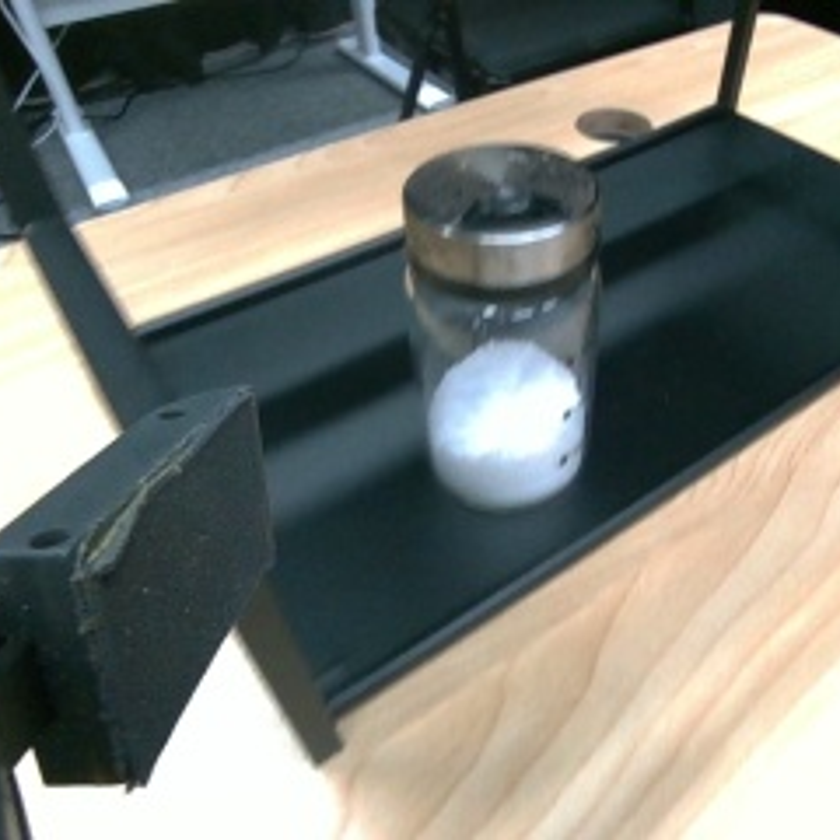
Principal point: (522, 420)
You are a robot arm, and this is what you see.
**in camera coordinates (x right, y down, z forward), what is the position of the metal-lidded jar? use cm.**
[-0.5, -2.7, 21.4]

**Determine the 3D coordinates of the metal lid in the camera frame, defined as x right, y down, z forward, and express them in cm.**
[-0.4, -5.0, 19.7]

